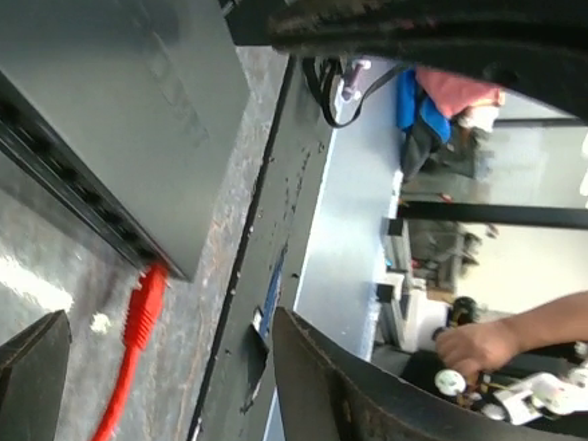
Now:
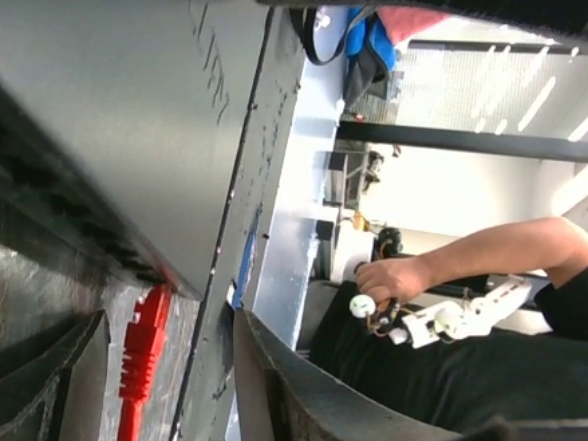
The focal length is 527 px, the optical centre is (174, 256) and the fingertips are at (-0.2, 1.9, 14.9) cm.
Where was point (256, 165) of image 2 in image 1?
[279, 210]
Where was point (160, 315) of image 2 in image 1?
[156, 281]
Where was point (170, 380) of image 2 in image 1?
[189, 372]
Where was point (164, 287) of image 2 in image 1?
[158, 264]
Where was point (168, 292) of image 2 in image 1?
[162, 266]
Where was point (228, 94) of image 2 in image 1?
[206, 129]
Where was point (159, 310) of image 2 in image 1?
[156, 277]
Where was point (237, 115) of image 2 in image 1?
[222, 147]
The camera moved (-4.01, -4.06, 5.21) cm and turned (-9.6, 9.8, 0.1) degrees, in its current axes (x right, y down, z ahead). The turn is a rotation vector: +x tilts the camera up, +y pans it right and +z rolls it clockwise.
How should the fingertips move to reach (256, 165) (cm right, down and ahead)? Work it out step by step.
In image 1: (279, 210)
Lens distortion: small
Corrected for the turn = (279, 210) rotated by (9.6, -9.8, -0.1) degrees = (189, 120)
Shift in x = 189 - 256 = -67 px
Pixels from centre = 189 - 174 = 15 px
Depth = (focal length * move right - pixels from centre * move ahead) / shift = (527 * (-4.01) - 15 * 5.21) / (-67) = (-2113.27 - 78.15) / (-67) = -2191.42 / (-67) = 32.7 cm
Right of the camera = (x - centre x) * depth / focal length = (256 - 174) * 32.7 / 527 = 5.1 cm
Down from the camera = (y - centre y) * depth / focal length = (165 - 256) * 32.7 / 527 = -5.6 cm
From the fingertips = (right, down, depth) - fingertips = (5.1, -5.6, 32.7) - (-0.2, 1.9, 14.9) = (5.3, -7.5, 17.8) cm
Between the fingers? no
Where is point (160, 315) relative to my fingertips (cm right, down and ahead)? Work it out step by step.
In image 1: (156, 281)
Lens distortion: small
Corrected for the turn = (156, 281) rotated by (9.6, -9.8, -0.1) degrees = (64, 192)
Shift in y = 192 - 315 = -123 px
Pixels from centre = 192 - 256 = -64 px
Depth = (focal length * move down - pixels from centre * move ahead) / shift = (527 * (-4.06) - (-64) * 5.21) / (-123) = (-2139.62 - (-333.44)) / (-123) = -1806.18 / (-123) = 14.7 cm
Right of the camera = (x - centre x) * depth / focal length = (160 - 174) * 14.7 / 527 = -0.4 cm
Down from the camera = (y - centre y) * depth / focal length = (315 - 256) * 14.7 / 527 = 1.6 cm
From the fingertips = (right, down, depth) - fingertips = (-0.4, 1.6, 14.7) - (-0.2, 1.9, 14.9) = (-0.2, -0.3, -0.2) cm
Between the fingers? yes
